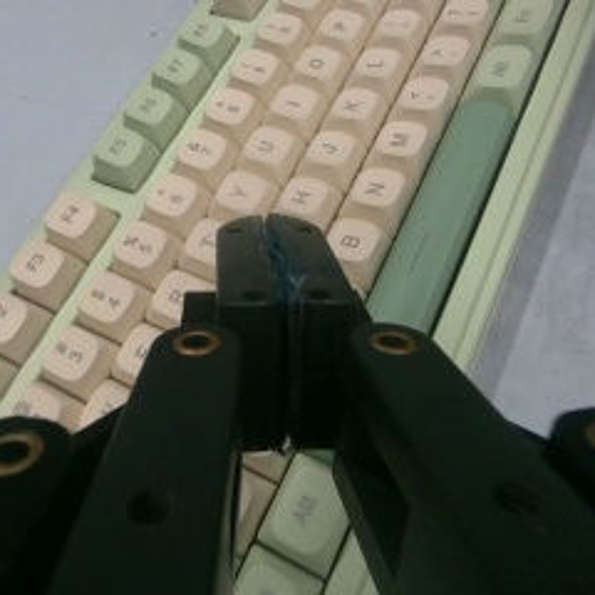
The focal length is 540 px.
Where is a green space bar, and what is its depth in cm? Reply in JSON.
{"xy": [420, 268], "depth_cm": 14.1}
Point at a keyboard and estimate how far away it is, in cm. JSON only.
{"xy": [350, 115], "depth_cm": 16.9}
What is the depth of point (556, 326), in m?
0.153
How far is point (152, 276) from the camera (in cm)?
15.9
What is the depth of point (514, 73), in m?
0.162
